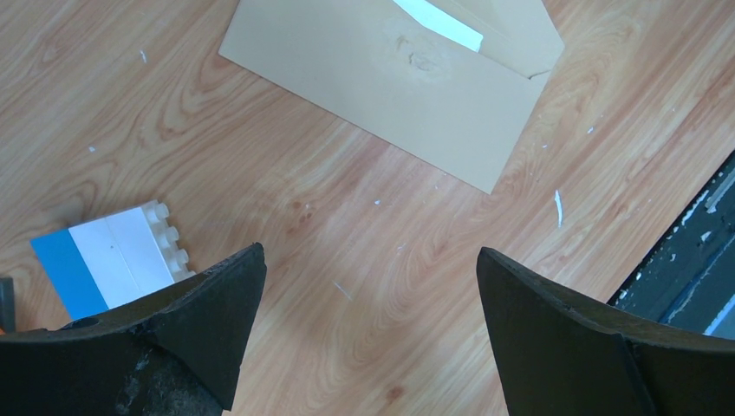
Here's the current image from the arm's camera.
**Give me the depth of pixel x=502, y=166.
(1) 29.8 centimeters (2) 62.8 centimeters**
(1)

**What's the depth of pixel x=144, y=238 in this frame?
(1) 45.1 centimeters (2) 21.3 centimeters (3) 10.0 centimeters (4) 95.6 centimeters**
(2)

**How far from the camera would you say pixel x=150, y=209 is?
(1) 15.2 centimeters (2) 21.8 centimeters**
(2)

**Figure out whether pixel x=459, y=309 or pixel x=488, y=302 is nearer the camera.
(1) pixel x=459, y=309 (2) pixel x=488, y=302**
(2)

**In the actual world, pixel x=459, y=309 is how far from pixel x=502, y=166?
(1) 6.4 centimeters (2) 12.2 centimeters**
(2)

